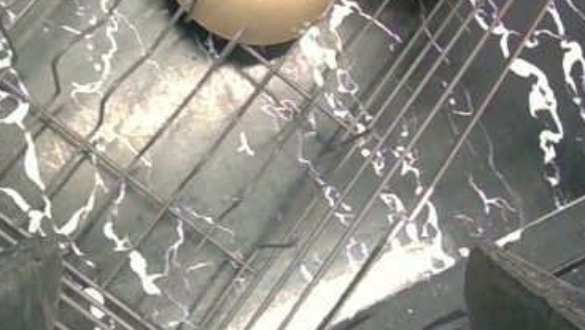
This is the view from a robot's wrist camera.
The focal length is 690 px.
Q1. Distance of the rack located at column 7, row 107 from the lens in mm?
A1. 409

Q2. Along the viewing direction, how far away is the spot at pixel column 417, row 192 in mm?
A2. 476

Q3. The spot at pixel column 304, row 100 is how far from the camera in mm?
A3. 461

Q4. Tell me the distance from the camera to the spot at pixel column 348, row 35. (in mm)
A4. 475

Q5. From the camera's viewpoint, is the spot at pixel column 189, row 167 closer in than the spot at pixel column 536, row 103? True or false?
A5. True.

